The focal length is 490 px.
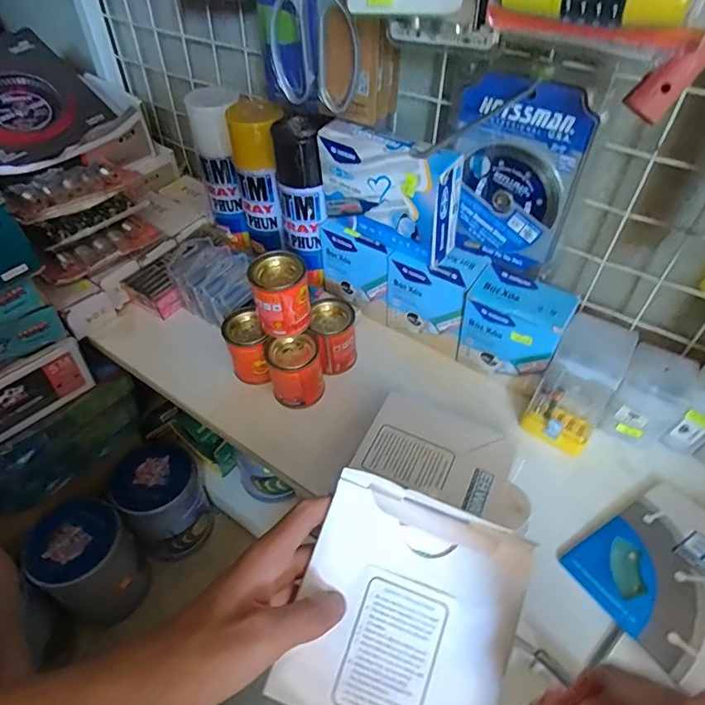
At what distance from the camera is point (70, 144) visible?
60.1cm

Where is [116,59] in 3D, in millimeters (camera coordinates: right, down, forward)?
(-354, -438, 736)

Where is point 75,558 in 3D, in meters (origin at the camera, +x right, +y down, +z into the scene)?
(-0.350, 0.261, 0.622)

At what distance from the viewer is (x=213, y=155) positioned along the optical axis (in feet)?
1.904

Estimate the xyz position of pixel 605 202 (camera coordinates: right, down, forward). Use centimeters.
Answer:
(23.3, -13.9, 45.3)

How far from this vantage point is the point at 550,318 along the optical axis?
1.470 feet

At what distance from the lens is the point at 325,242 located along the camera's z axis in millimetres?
568

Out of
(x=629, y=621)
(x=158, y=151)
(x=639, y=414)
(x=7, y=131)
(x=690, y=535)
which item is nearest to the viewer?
(x=629, y=621)

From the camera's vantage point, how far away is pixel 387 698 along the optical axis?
286 mm

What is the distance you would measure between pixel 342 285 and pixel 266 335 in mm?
136

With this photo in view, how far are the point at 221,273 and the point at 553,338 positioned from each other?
36.8cm

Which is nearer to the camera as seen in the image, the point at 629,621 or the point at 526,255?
the point at 629,621

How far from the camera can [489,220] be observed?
0.496 m

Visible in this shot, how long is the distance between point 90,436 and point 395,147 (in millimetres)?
519

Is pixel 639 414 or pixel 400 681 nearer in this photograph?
pixel 400 681

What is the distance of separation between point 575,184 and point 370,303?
25.1cm

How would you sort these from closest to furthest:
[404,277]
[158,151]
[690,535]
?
[690,535]
[404,277]
[158,151]

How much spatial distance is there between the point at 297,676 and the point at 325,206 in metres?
0.433

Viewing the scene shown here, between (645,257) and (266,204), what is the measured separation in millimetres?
408

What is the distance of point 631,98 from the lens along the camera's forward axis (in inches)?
12.08

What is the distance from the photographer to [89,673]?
24.8 cm

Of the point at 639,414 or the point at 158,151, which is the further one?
the point at 158,151

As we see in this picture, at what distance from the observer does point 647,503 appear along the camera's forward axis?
0.437 meters
